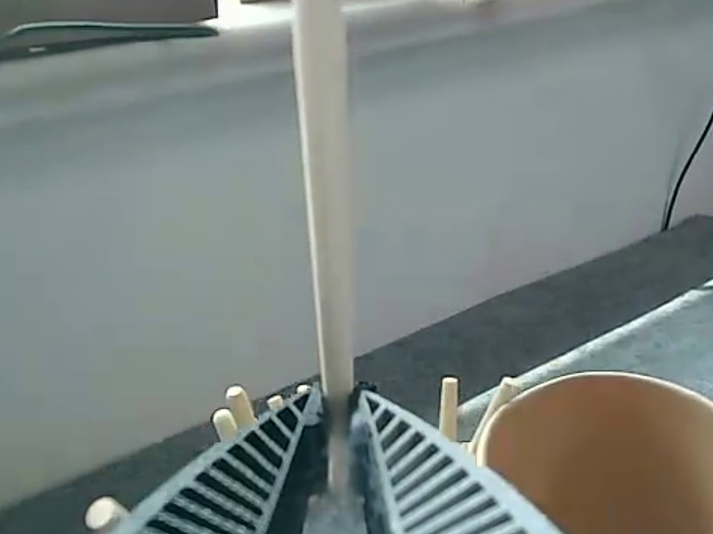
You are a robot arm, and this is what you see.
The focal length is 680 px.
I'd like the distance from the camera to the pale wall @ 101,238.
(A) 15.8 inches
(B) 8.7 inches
A
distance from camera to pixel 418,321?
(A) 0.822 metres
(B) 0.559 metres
B
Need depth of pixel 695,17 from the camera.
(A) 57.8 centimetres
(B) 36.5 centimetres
A
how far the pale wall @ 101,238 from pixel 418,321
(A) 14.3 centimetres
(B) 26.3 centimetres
B
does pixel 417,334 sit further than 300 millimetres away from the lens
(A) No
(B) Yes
B
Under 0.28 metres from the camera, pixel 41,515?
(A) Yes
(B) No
B
